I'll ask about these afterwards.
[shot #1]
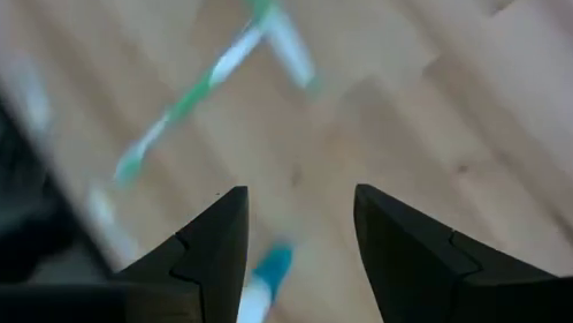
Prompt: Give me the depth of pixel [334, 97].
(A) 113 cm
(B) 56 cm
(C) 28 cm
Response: (C) 28 cm

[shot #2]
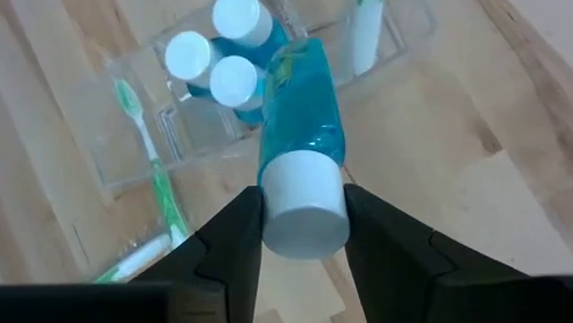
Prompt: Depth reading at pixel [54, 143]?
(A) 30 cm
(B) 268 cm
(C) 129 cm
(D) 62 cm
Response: (A) 30 cm

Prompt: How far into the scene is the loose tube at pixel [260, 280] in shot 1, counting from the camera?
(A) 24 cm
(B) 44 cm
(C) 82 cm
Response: (A) 24 cm

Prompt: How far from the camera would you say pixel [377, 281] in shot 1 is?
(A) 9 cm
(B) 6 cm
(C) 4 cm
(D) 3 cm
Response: (A) 9 cm

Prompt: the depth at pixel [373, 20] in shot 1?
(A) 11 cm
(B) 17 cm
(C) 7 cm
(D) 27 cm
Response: (D) 27 cm

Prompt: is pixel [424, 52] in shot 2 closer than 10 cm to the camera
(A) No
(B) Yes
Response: (A) No

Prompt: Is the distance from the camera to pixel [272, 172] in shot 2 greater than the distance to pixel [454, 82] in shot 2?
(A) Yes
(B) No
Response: (B) No

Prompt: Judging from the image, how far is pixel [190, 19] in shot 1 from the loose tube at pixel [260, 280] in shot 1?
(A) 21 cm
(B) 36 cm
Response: (A) 21 cm

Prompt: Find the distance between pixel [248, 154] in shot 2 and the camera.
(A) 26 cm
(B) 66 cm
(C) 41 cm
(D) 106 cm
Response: (A) 26 cm

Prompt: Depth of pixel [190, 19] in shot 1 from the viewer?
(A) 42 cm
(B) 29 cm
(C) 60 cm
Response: (B) 29 cm

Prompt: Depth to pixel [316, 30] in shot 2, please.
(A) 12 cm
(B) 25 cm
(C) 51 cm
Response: (B) 25 cm

